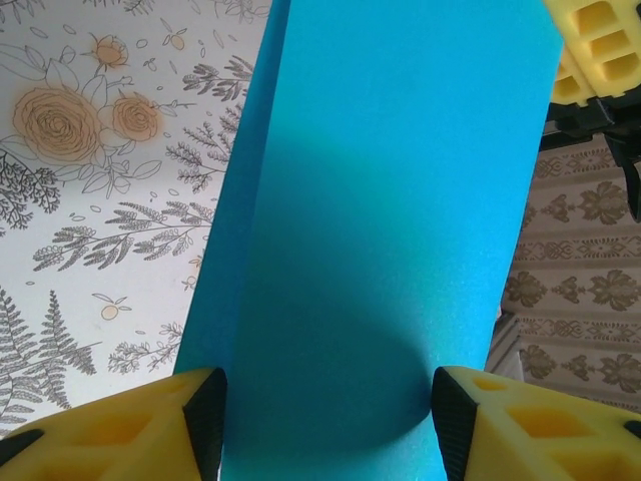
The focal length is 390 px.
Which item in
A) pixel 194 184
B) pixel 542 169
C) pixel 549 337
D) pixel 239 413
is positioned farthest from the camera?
pixel 549 337

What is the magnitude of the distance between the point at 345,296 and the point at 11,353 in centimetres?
18.4

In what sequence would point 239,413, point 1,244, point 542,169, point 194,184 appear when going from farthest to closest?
1. point 542,169
2. point 194,184
3. point 1,244
4. point 239,413

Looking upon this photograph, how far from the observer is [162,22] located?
0.252 m

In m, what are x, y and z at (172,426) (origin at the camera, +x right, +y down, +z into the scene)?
(-0.025, 0.031, 0.064)

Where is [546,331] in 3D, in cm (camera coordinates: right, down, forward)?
(40.4, 16.4, 70.3)

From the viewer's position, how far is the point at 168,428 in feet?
0.207

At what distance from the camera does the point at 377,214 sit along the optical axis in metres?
0.093

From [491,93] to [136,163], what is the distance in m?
0.204

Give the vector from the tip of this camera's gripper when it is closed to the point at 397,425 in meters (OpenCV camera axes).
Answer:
(0.017, 0.012, 0.004)

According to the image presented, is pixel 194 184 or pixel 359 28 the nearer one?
pixel 359 28

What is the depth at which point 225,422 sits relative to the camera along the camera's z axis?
0.084m

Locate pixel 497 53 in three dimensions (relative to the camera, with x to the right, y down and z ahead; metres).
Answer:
(0.048, -0.052, 0.107)

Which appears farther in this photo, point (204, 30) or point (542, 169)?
point (542, 169)

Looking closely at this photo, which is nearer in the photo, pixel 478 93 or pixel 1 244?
pixel 478 93

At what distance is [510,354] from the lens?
69.4 centimetres

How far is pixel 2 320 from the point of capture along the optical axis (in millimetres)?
183

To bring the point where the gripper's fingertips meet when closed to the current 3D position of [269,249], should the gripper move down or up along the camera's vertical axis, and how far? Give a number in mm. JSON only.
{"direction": "up", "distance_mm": 33}

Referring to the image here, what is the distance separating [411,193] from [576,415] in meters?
0.056

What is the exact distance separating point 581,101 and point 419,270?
10.8 centimetres

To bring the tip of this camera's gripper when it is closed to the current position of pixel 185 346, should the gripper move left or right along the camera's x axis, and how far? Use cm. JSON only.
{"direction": "left", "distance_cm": 3.6}

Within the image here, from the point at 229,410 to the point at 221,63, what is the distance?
10.47 inches

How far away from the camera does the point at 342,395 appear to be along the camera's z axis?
0.093 m

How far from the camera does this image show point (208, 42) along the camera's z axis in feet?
0.909

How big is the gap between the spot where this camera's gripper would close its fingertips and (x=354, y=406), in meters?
0.008

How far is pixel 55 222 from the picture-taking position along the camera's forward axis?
201 millimetres

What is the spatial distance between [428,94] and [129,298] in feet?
0.663
